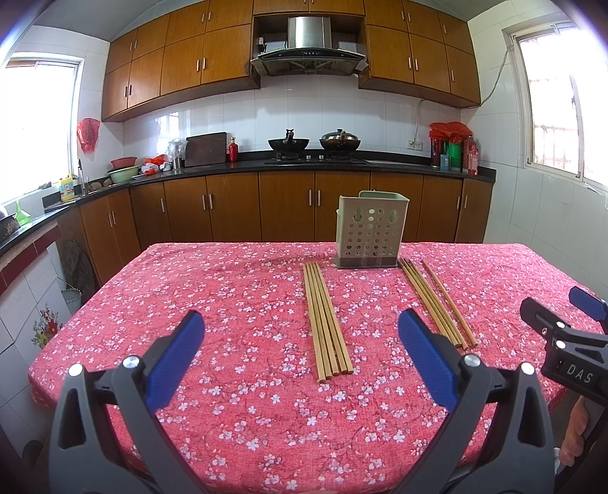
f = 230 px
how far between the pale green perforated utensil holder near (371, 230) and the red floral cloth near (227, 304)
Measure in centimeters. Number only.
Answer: 28.6
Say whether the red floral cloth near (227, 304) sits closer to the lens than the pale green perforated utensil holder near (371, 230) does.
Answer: Yes
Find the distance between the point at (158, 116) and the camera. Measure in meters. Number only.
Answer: 1.790
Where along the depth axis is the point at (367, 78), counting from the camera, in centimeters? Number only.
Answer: 144.6
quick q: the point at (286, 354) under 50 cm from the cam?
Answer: Yes
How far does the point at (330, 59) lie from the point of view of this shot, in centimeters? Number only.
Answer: 131.9
